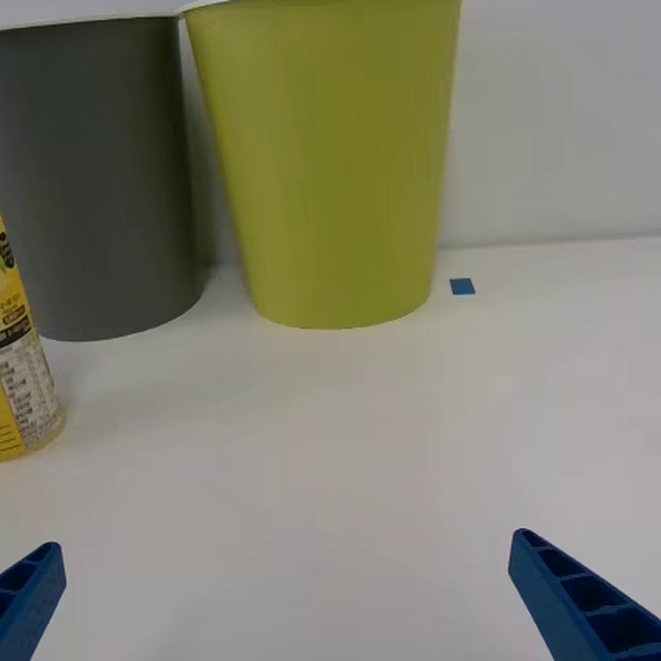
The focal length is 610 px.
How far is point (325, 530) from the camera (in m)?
0.284
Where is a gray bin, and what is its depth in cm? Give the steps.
Pixel: (82, 178)
Edge pixels: (45, 26), (84, 340)
Size in the image = √((84 − 45)² + (340 − 26)²) = 316 px
True size ≈ 22.7 cm
Distance = focal length × true size / size in the image = 610 × 22.7 / 316 = 43.8 cm
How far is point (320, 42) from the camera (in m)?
0.357
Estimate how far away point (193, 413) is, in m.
0.387
